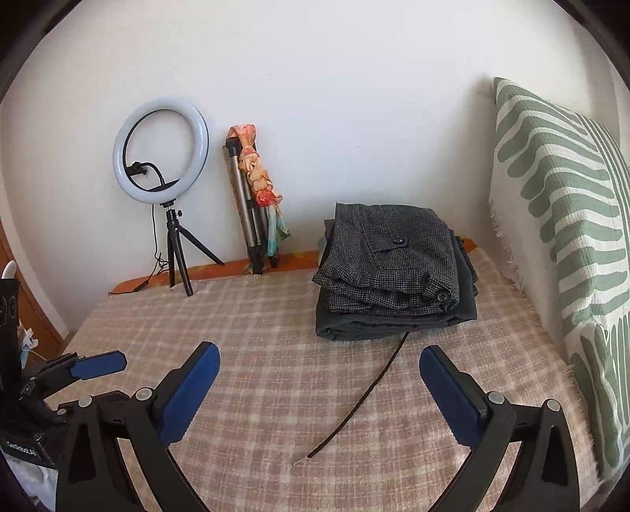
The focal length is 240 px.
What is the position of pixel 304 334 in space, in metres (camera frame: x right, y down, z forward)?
(-0.022, 0.096, 0.367)

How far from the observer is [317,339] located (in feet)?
1.16

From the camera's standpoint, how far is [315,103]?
39.0cm

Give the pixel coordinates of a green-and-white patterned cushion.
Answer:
[563,236]

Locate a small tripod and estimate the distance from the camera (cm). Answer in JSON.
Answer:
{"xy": [173, 229], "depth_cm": 47.4}

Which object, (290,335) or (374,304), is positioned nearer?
(374,304)

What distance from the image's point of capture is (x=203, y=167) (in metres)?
0.47

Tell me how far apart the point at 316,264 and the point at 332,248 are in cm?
16.6

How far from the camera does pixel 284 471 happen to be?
195 mm

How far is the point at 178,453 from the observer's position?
0.681 ft

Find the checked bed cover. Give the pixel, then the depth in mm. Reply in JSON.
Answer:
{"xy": [276, 355], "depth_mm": 339}

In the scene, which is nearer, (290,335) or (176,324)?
(290,335)

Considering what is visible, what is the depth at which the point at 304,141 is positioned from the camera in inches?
17.23

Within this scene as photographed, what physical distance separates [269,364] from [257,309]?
129 mm

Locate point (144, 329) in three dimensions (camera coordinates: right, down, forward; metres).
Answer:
(-0.381, 0.125, 0.421)

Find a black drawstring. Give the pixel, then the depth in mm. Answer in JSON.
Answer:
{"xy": [362, 398], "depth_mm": 259}

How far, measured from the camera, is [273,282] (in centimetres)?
49.2

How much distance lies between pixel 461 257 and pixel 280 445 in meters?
0.35

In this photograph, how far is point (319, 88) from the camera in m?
0.37

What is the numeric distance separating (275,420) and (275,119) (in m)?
0.51
